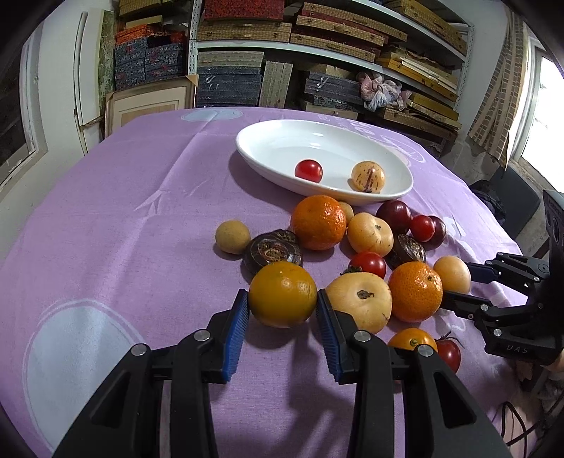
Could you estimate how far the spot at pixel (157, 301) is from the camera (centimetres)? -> That's 13.3 centimetres.
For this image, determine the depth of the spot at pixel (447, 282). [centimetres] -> Looks like 14.6 centimetres.
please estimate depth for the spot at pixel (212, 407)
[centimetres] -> 9.2 centimetres from the camera.
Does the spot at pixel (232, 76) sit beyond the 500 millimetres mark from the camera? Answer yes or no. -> Yes.
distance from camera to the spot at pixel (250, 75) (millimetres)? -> Approximately 1003 millimetres.
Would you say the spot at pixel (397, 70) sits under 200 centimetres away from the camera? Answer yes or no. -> Yes.
